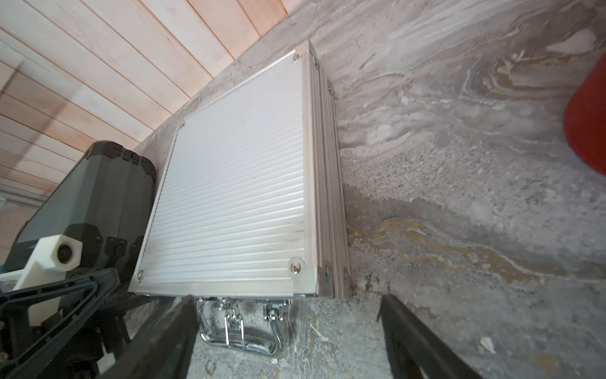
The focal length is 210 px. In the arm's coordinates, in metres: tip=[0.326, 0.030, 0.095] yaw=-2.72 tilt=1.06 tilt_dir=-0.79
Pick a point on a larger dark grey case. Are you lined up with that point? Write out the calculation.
Larger dark grey case: pixel (95, 196)
Spot straight below the gripper: (353, 308)
Offset right in the image ≈ -0.328 m
Offset up in the image ≈ 0.131 m
Image right, in the arm's axes = (cos(yaw), sin(yaw)) = (cos(-2.72), sin(-2.72)) = (-0.912, -0.409)
Image up, in the arm's axes = (-sin(yaw), cos(yaw)) = (0.409, -0.912)
Move = offset right · image right + offset up · image up = -0.328 · (-0.912, -0.409) + 0.131 · (0.409, -0.912) = (0.353, 0.015) m
Goal = tip + move = (0.326, 0.030) + (0.353, 0.015) = (0.679, 0.045) m
Length of the move = √(0.353² + 0.015²) = 0.353 m
Lined up (within 0.02 m)? 0.353 ≥ 0.02, so no
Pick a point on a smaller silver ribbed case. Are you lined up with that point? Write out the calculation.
Smaller silver ribbed case: pixel (235, 196)
Spot straight below the gripper: (353, 308)
Offset right in the image ≈ -0.072 m
Offset up in the image ≈ 0.079 m
Image right, in the arm's axes = (cos(yaw), sin(yaw)) = (cos(-2.72), sin(-2.72)) = (-0.912, -0.409)
Image up, in the arm's axes = (-sin(yaw), cos(yaw)) = (0.409, -0.912)
Move = offset right · image right + offset up · image up = -0.072 · (-0.912, -0.409) + 0.079 · (0.409, -0.912) = (0.098, -0.043) m
Goal = tip + move = (0.326, 0.030) + (0.098, -0.043) = (0.424, -0.013) m
Length of the move = √(0.098² + (-0.043)²) = 0.107 m
Lined up (within 0.02 m)? 0.107 ≥ 0.02, so no
